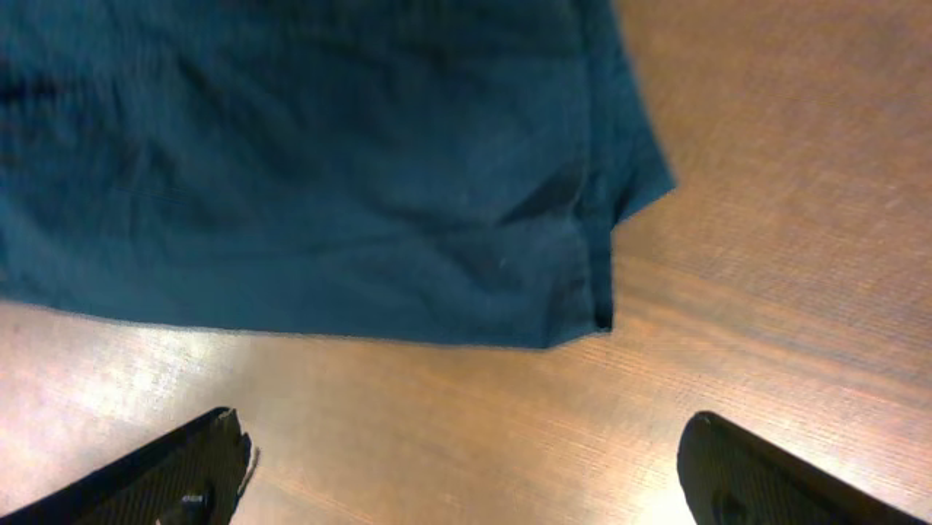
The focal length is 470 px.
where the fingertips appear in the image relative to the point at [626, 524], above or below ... Above
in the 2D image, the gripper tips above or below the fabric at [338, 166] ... Below
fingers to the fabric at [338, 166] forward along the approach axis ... 20.2 centimeters
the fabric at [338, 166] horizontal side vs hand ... Left
